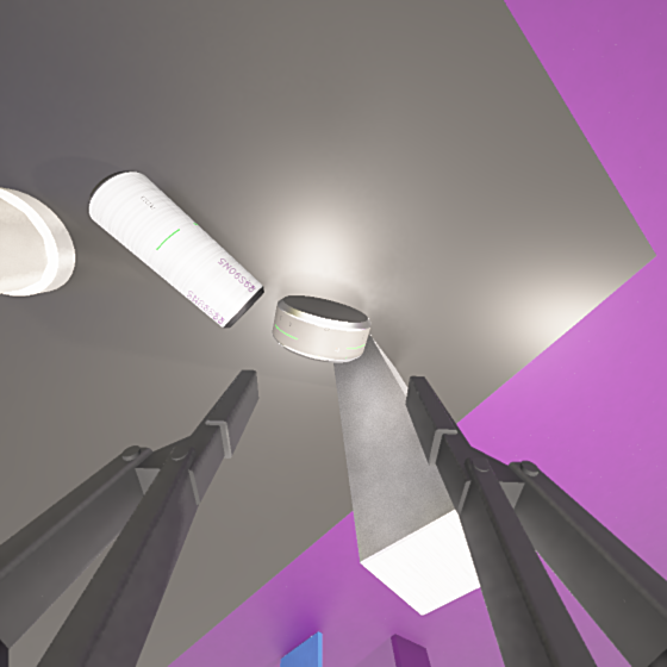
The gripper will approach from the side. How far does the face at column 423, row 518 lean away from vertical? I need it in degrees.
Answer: 1°
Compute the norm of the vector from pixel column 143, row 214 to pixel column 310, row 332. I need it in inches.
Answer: 5.9 inches
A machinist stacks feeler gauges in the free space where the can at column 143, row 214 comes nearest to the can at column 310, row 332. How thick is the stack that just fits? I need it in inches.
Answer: 0.7 inches
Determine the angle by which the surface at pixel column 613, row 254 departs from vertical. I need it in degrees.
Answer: 90°
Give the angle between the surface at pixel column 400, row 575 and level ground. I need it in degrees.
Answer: 0°
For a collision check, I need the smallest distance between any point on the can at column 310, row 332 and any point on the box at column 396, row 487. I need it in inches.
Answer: 0.4 inches
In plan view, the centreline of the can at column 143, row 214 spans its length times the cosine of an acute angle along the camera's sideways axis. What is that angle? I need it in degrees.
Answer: 46°
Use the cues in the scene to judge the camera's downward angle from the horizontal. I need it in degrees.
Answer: 71°
